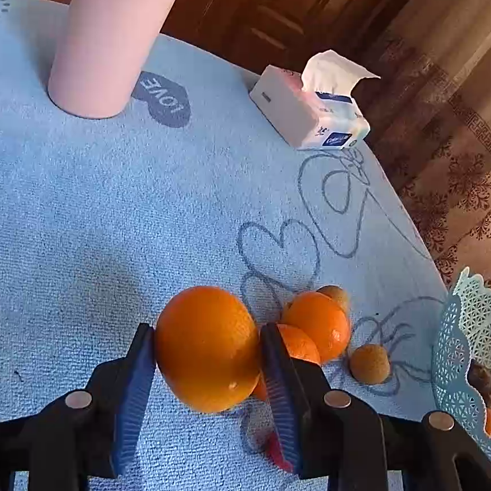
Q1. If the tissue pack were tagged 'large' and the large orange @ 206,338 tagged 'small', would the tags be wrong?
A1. No

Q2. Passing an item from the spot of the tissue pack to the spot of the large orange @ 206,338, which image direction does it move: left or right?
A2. Left

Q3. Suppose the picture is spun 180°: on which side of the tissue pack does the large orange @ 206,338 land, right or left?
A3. Right

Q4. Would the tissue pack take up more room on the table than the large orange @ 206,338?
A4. Yes

